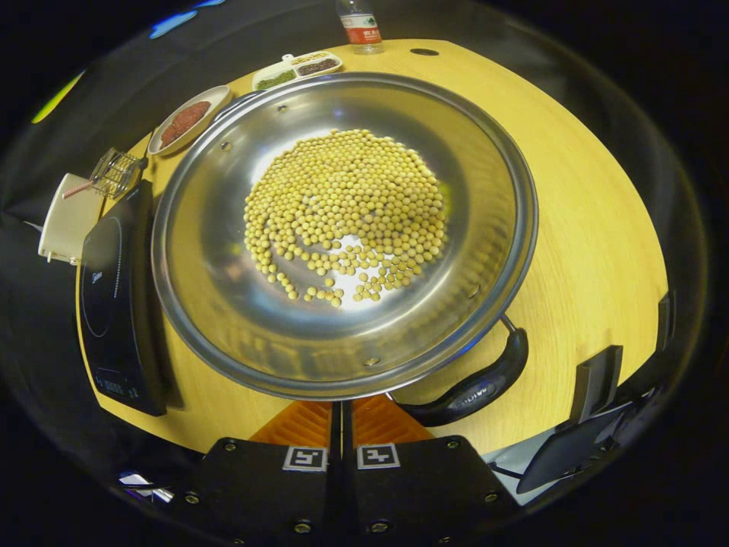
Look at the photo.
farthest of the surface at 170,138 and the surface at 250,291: the surface at 170,138
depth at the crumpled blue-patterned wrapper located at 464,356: can't see any crumpled blue-patterned wrapper
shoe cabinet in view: NO
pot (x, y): 205,251
